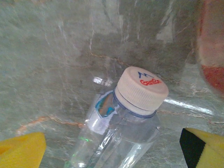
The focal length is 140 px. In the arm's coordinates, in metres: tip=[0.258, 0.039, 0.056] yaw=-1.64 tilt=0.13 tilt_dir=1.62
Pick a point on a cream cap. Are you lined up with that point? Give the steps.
Cream cap: at (140, 89)
Where the gripper would land: (112, 135)
Error right in the image: about 0.017 m
Error up in the image: about 0.035 m
Image right, in the arm's axes = (cos(yaw), sin(yaw)) = (cos(-1.64), sin(-1.64)) = (-0.069, -0.998)
Image up, in the arm's axes = (-sin(yaw), cos(yaw)) = (0.998, -0.069)
Move = error right * image right + error up * image up = 0.017 * (-0.069, -0.998) + 0.035 * (0.998, -0.069) = (0.034, -0.019) m
Goal = tip + move = (0.258, 0.039) + (0.034, -0.019) = (0.292, 0.020) m
Length of the move = sqrt(0.034^2 + (-0.019)^2) = 0.039 m
Lined up (within 0.02 m)? 0.039 >= 0.02, so no
